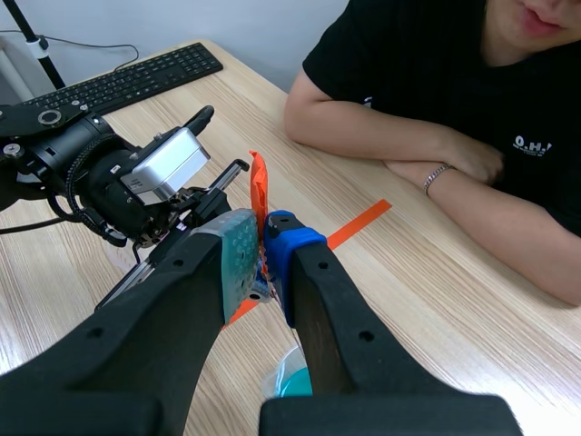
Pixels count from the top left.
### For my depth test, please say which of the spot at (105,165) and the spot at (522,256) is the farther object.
spot at (522,256)

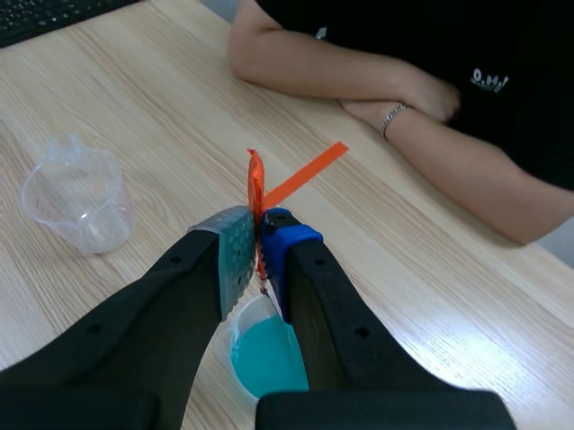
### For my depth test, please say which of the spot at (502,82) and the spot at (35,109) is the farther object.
spot at (35,109)

